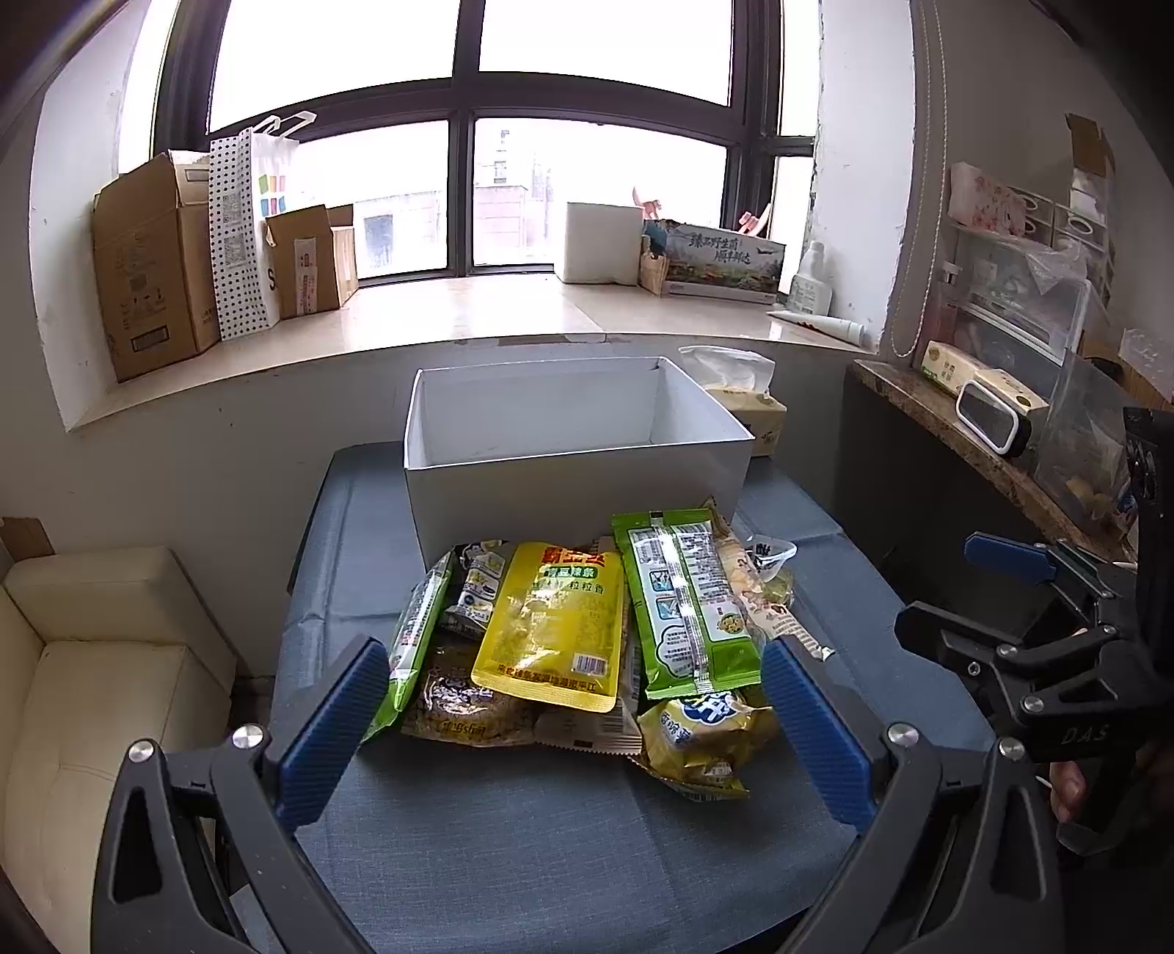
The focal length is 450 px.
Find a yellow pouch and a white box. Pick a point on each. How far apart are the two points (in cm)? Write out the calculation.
Yellow pouch: at (556, 624), depth ≈ 28.4 cm
White box: at (596, 249), depth ≈ 81.9 cm
Offset in the image plane ≈ 60.9 cm
Depth offset = 81.9 - 28.4 = 53.5 cm
Straight-line distance = √(offset in the image plane² + depth offset²) = √(60.9² + 53.5²) = 81.1 cm
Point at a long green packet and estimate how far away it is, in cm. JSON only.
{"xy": [698, 647], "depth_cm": 26.1}
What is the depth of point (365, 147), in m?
0.69
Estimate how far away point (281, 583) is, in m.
0.66
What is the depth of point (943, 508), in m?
1.00
